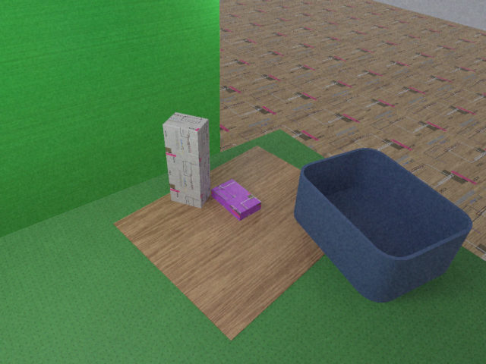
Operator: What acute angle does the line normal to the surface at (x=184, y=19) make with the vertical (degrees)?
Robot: 90
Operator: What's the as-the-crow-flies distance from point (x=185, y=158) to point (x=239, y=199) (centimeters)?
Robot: 14.9
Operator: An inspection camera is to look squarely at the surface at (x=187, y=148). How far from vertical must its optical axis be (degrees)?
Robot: 90
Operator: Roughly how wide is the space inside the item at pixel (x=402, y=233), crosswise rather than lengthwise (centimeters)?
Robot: 19.6
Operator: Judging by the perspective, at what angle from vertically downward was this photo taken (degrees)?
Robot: 51
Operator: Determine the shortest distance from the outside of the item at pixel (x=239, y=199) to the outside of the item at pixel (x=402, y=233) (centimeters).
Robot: 7.1
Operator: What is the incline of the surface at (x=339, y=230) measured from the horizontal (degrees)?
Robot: 90
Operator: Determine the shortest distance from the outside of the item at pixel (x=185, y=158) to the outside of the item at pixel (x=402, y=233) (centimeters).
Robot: 19.1
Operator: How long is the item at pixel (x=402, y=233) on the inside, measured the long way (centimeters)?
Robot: 26.1
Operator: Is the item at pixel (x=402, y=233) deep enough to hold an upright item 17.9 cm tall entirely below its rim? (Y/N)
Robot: N
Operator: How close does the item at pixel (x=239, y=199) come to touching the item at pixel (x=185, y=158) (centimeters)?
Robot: 0.5
